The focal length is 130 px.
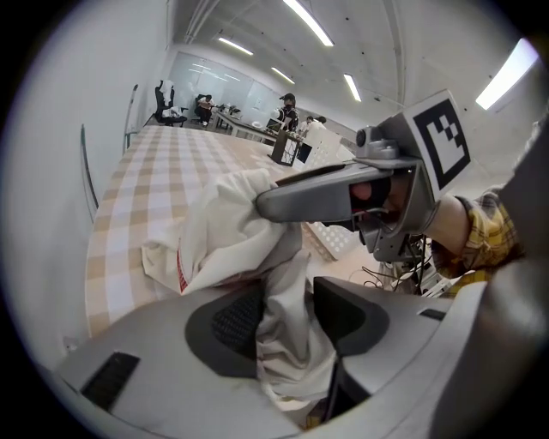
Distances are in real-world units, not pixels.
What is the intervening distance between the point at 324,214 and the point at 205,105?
5.096 metres

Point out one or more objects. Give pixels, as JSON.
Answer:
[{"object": "garment", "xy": [232, 232]}]

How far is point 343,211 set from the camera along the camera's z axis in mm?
89

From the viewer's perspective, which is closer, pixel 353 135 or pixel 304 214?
pixel 304 214

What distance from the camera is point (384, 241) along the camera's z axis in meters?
0.106

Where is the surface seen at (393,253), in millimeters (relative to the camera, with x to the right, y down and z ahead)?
(113, 40, 109)

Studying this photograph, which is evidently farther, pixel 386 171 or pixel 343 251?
pixel 343 251

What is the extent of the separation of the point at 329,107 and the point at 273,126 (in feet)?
12.198

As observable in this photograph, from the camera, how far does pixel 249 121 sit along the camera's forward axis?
1.545 meters

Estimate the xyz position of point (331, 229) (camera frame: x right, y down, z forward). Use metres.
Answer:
(0.113, 0.034, 0.299)

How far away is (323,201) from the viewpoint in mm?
89

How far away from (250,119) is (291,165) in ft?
4.712

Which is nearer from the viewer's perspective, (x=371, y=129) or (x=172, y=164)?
(x=371, y=129)

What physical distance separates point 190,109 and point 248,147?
484.6cm

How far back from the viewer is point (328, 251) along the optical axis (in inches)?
12.02

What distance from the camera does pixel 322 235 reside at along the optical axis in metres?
0.309

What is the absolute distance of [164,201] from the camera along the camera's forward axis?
179mm

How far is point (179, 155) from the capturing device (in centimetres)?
29.8
